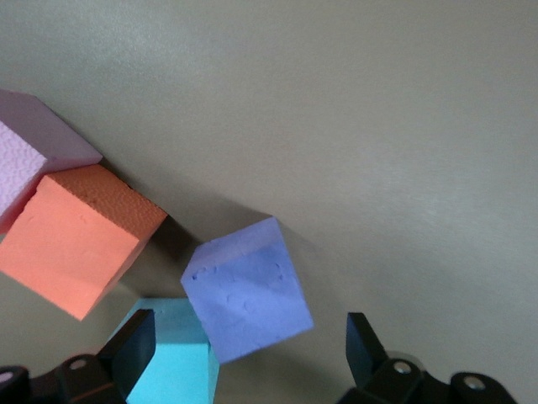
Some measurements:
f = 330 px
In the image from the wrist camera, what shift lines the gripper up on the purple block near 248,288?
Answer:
Left: 0.3 centimetres and up: 1.3 centimetres.
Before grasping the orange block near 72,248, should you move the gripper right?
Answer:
No.
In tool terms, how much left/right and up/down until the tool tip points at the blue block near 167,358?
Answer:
Left: 5.2 centimetres and down: 3.2 centimetres.
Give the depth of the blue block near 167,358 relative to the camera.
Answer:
Approx. 19.4 centimetres.
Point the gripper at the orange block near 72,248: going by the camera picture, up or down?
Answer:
Up.
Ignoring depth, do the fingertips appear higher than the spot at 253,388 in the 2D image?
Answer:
Yes.
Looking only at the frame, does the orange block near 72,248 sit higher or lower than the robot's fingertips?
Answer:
Higher.
